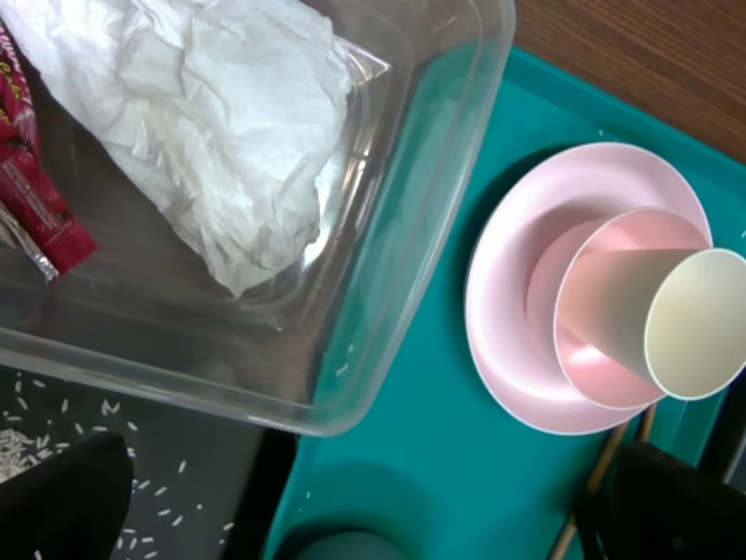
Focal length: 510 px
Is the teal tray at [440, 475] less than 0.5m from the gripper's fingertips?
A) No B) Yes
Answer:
B
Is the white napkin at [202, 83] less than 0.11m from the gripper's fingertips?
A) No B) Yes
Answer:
A
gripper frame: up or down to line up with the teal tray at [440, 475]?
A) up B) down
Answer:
B
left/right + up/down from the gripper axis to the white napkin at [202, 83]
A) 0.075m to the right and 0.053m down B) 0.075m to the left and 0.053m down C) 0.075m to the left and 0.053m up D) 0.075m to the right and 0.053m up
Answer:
C
